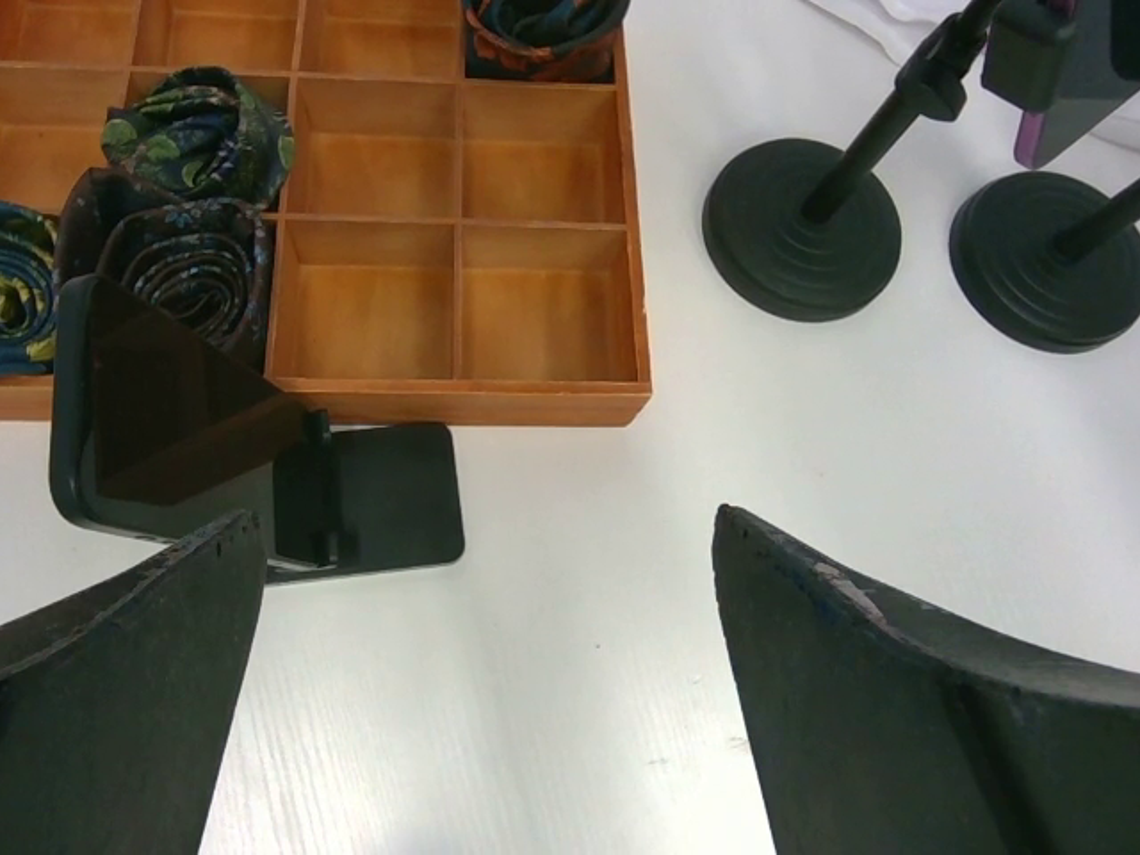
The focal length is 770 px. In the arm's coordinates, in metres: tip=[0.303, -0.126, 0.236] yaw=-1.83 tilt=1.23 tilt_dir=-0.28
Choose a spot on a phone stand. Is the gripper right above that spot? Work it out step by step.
Phone stand: at (1048, 244)
Where the gripper would land: (463, 630)
Offset right in the picture ≈ 0.328 m
Offset up in the picture ≈ 0.209 m
Picture right, in the arm's axes = (cos(yaw), sin(yaw)) = (cos(-1.83), sin(-1.83)) = (-0.256, -0.967)
Picture up, in the arm's axes = (-sin(yaw), cos(yaw)) = (0.967, -0.256)
Move = offset right × picture right + offset up × picture up = 0.328 × (-0.256, -0.967) + 0.209 × (0.967, -0.256) = (0.118, -0.371) m
Target = tip + move = (0.303, -0.126) + (0.118, -0.371) = (0.421, -0.497) m
Distance to move = √(0.118² + (-0.371)²) = 0.389 m
Lined up (within 0.02 m)? 0.389 ≥ 0.02, so no
